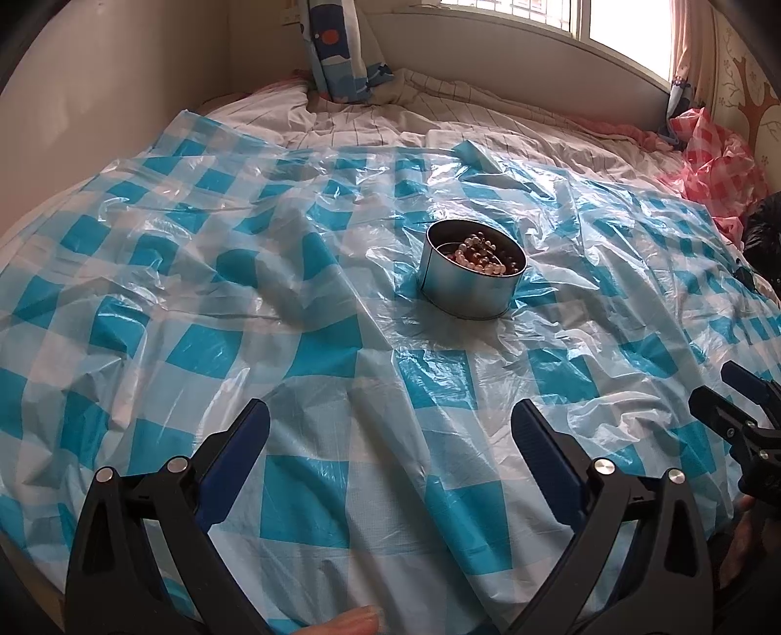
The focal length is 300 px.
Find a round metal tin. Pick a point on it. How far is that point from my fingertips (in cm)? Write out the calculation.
Where the fingertips would meet: pixel (387, 397), depth ≈ 13.1 cm
Round metal tin: pixel (467, 288), depth ≈ 24.2 cm
Ahead = object depth - fingertip depth = 24.2 - 13.1 = 11.1 cm
Right of the fingertips ≈ 6.6 cm
Down from the fingertips ≈ -5.9 cm
Straight-line distance = √(ahead² + right² + down²) = √(11.1² + 6.6² + (-5.9)²) = 14.2 cm
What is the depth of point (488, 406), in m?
0.195
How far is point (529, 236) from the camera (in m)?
0.355
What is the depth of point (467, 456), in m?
0.163
